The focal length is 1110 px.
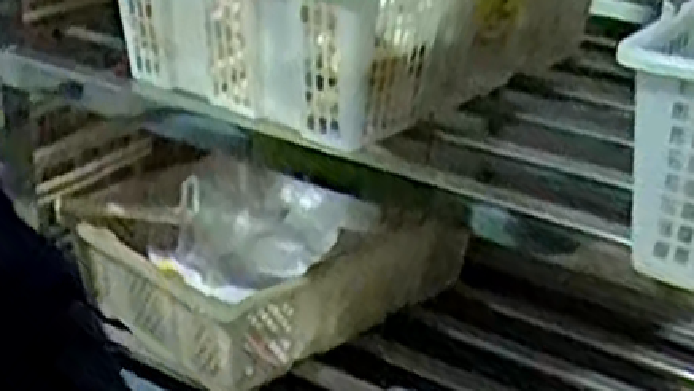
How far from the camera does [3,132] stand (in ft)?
4.307

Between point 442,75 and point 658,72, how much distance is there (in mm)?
426

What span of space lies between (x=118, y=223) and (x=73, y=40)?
0.309 m

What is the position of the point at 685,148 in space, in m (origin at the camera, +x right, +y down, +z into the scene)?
(0.219, -0.030, 0.726)

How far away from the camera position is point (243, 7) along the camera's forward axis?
99.4 cm

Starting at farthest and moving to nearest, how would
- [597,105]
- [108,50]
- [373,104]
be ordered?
[108,50] → [597,105] → [373,104]

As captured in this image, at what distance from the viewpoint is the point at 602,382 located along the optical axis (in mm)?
1401

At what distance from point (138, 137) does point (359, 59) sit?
2.111 feet

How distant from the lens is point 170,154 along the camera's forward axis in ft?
5.070

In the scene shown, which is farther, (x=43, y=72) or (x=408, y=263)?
(x=408, y=263)

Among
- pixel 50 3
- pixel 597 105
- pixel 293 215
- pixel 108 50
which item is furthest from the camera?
pixel 293 215

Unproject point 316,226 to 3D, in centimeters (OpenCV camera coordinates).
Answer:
(-4.4, 4.5, 162.0)

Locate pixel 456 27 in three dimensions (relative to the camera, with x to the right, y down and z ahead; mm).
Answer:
(105, -160, 1063)

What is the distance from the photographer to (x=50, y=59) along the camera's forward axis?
124.6 cm

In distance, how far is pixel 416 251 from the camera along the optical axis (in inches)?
60.88

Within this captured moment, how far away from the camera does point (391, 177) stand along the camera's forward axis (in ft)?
3.279

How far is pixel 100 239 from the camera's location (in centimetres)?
139.1

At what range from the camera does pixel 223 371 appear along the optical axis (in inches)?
51.29

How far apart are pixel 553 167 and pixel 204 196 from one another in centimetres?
63.0

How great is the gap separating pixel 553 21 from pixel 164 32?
0.559 m

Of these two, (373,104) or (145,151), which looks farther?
(145,151)

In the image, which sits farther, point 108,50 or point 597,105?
point 108,50

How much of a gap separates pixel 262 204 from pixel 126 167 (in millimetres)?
213
